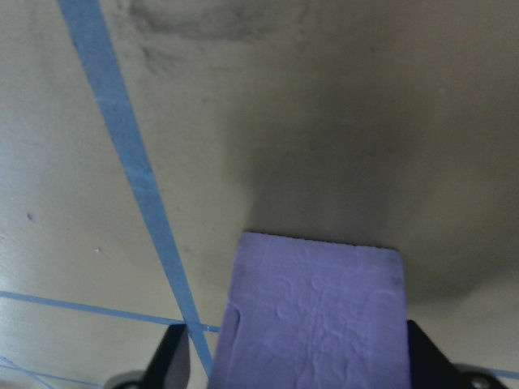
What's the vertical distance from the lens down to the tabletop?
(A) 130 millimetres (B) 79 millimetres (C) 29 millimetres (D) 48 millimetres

(B)

